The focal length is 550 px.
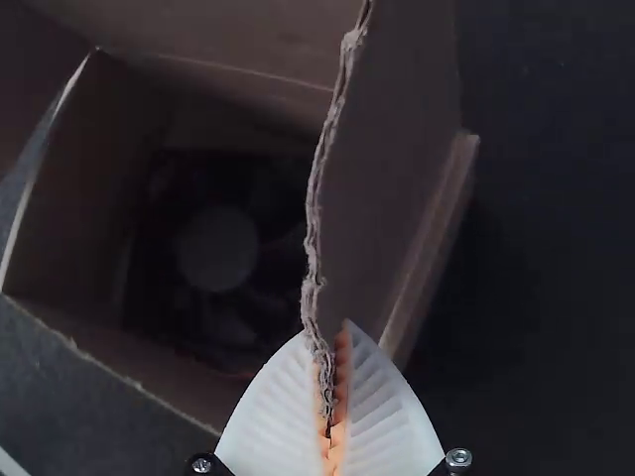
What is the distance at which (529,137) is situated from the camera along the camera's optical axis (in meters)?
0.238

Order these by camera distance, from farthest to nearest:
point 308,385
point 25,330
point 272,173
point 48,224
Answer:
1. point 25,330
2. point 272,173
3. point 48,224
4. point 308,385

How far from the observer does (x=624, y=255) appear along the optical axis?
22.5cm

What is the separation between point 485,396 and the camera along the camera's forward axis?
0.250 meters

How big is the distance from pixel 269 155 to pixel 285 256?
51 millimetres

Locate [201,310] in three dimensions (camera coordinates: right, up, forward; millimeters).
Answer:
(-65, -32, 283)

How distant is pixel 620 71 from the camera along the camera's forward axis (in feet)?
0.722

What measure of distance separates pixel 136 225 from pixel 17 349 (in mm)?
171

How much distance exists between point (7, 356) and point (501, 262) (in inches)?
14.29

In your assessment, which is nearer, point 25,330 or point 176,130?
point 176,130

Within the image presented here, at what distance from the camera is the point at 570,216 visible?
0.234 metres

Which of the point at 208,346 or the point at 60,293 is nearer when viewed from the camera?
the point at 60,293

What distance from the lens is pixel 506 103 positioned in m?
0.241

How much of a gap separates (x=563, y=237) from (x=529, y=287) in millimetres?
29

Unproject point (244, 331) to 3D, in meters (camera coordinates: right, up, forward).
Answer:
(-0.041, -0.042, 0.276)

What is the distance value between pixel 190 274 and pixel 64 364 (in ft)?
0.454

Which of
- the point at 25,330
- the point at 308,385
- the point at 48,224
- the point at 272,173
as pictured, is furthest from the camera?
the point at 25,330

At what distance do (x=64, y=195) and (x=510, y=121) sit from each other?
218mm

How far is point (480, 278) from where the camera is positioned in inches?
9.78

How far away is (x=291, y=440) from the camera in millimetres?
109

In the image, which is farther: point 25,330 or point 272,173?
point 25,330

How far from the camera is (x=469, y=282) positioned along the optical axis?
0.821 ft

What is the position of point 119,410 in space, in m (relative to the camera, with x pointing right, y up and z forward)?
(-0.134, -0.105, 0.320)
